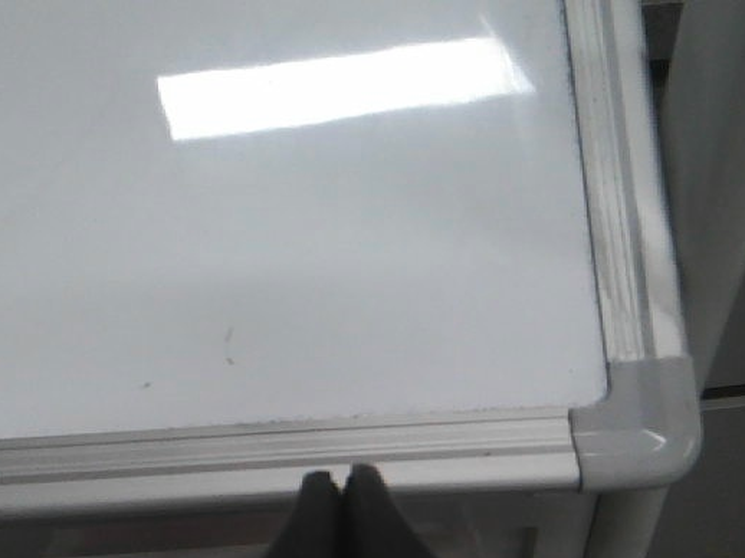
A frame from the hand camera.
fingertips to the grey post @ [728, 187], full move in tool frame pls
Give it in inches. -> right by 3.6 inches / up by 1.7 inches / forward by 2.8 inches
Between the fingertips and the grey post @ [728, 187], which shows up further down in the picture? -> the fingertips
